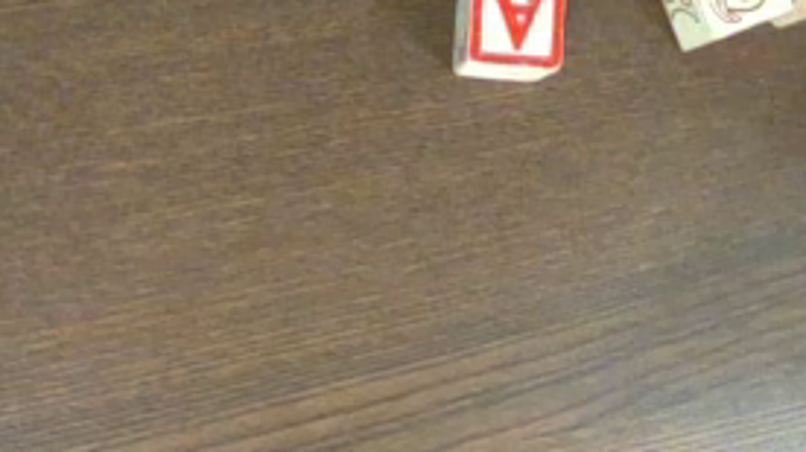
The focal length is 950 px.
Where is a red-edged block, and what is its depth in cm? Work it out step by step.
Pixel: (515, 4)
Edges: (456, 22), (560, 30)
Span in pixels = √((560 − 456)² + (30 − 22)²) = 104 px
Real span ≈ 3.3 cm
Distance from the camera = focal length × real span / span in pixels = 950 × 3.3 / 104 = 30.1 cm
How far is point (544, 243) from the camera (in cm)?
32.3
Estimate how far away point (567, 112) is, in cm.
32.7
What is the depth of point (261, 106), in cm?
31.2
